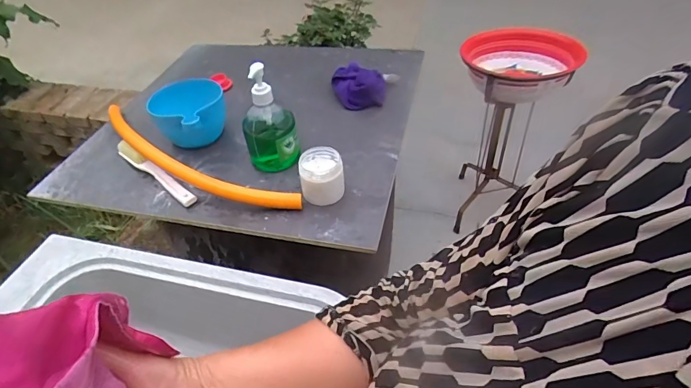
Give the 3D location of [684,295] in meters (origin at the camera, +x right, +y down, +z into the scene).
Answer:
(0.123, 0.037, 0.159)

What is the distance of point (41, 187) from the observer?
71.0 centimetres

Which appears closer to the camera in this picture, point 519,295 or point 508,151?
point 519,295

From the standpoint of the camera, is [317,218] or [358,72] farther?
[358,72]

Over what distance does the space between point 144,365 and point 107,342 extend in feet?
0.11

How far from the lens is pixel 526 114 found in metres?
1.55

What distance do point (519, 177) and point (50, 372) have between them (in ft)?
6.12

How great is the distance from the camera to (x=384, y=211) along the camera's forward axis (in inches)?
24.89

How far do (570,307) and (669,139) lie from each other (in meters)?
0.08

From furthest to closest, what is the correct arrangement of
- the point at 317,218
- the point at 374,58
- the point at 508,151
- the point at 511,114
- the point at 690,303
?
the point at 508,151
the point at 511,114
the point at 374,58
the point at 317,218
the point at 690,303

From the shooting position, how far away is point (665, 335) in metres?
0.15

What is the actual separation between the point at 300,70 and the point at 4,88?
6.346 ft

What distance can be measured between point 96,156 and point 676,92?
33.43 inches

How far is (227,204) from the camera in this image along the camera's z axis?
2.110ft

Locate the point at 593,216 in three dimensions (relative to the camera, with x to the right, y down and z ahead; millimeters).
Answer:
(113, 11, 199)

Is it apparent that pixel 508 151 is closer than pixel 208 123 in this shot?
No

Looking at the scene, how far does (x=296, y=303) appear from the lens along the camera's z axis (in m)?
0.57

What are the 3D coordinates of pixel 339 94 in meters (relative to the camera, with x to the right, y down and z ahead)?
(-0.013, -0.199, 0.850)

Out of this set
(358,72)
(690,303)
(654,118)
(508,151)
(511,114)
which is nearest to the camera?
(690,303)

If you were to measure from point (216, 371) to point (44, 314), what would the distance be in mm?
143

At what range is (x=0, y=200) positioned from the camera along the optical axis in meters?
1.97

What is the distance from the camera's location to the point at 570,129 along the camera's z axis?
171.6 cm

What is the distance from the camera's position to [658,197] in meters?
0.18
